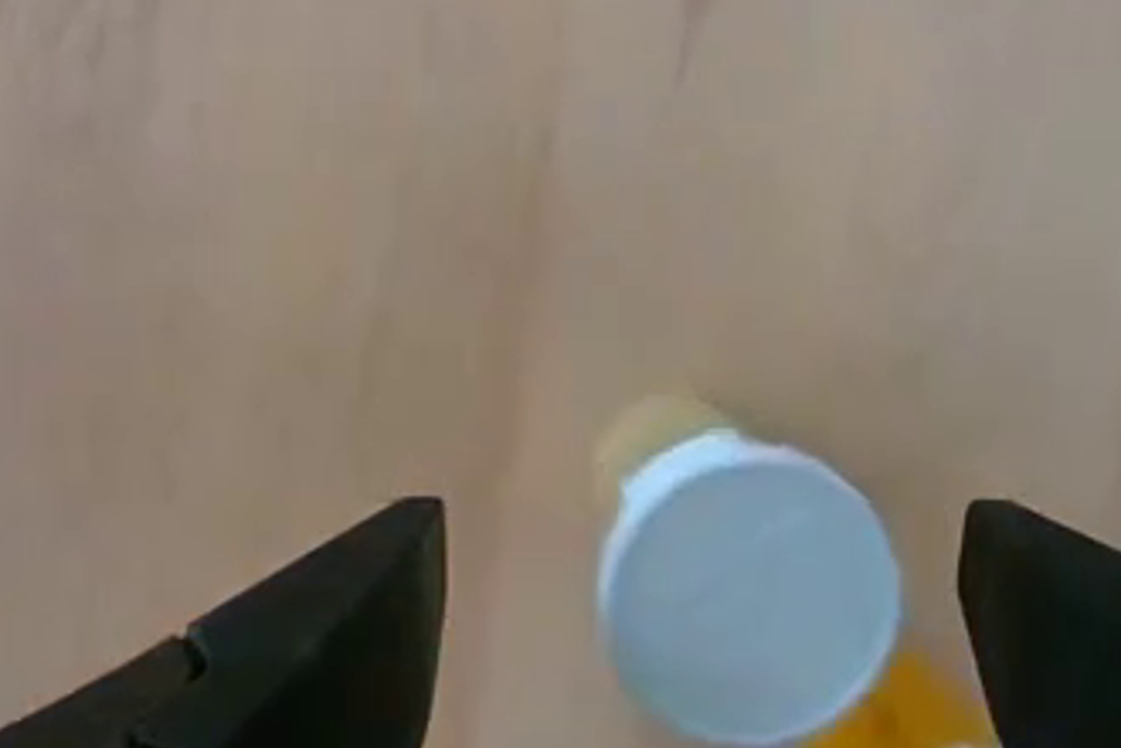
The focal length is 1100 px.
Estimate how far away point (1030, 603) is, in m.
0.092
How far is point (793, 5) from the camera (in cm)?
15.9
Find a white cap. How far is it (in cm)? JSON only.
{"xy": [749, 610], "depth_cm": 9.8}
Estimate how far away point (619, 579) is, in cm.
9.7
